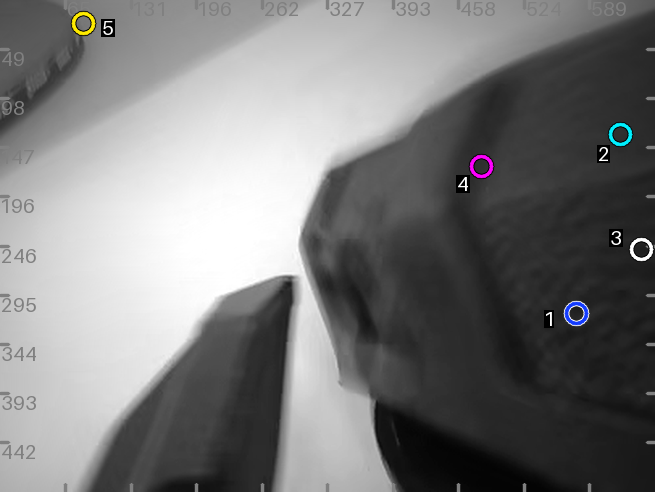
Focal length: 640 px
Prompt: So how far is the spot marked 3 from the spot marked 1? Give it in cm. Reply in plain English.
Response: Straight-line distance, the spot marked 3 to the spot marked 1: 1.1 cm.

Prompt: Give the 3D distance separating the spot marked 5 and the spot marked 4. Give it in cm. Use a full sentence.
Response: The distance from the spot marked 5 to the spot marked 4 is 28.0 cm.

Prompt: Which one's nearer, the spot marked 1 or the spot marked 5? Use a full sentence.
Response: Comparing the spot marked 1 with the spot marked 5, the nearer to the camera is the spot marked 1.

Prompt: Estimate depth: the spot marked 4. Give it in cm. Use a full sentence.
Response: In camera coordinates, the spot marked 4 has a depth of 9.0 cm.

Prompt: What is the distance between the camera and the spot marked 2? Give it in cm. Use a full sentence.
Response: The camera sees the spot marked 2 at a depth of 7.3 cm.

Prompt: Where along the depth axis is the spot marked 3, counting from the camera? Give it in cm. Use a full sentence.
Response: Measured from the camera, the spot marked 3 is 7.0 cm away.

